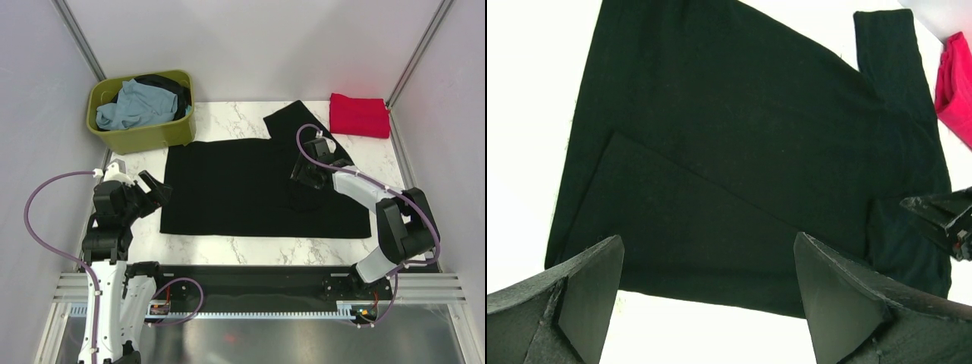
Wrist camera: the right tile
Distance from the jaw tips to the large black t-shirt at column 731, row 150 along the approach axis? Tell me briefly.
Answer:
Around 22.4 cm to go.
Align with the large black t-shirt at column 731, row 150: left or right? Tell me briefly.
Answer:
For the large black t-shirt at column 731, row 150, it's right.
